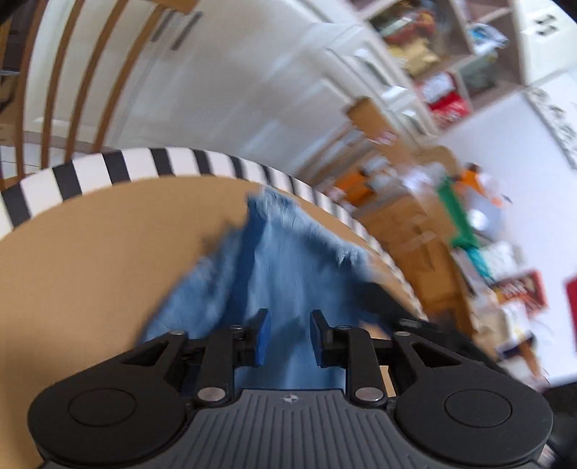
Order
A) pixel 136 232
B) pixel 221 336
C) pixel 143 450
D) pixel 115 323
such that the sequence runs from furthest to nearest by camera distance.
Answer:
1. pixel 136 232
2. pixel 115 323
3. pixel 221 336
4. pixel 143 450

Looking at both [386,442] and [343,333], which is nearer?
[386,442]

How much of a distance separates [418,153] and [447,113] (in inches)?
11.73

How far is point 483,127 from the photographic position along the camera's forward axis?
1.098 metres

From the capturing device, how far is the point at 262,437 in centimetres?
4.6

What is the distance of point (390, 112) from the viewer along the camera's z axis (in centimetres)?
104.8

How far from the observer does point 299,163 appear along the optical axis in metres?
1.322

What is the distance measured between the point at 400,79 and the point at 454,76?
35.7cm

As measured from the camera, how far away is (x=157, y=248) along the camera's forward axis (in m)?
0.184

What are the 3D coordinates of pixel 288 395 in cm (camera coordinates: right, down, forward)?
(0.0, 3.7, 6.1)

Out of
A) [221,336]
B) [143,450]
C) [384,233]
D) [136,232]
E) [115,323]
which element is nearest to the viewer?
[143,450]

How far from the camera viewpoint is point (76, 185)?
0.481 ft

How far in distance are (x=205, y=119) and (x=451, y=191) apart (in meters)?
0.975

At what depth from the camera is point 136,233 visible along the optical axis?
0.174m

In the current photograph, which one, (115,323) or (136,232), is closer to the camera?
(115,323)

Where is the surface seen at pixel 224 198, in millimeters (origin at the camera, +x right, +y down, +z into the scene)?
(-63, -49, 252)

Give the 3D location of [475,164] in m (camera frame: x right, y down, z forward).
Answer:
(0.918, -0.418, 1.046)

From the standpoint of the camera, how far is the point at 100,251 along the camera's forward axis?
0.486ft

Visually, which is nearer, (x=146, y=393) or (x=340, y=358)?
(x=146, y=393)

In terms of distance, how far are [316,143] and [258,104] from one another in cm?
38.3

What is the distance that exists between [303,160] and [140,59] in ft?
3.020

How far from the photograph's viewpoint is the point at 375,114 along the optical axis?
0.498 meters

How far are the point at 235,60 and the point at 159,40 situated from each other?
0.848 feet
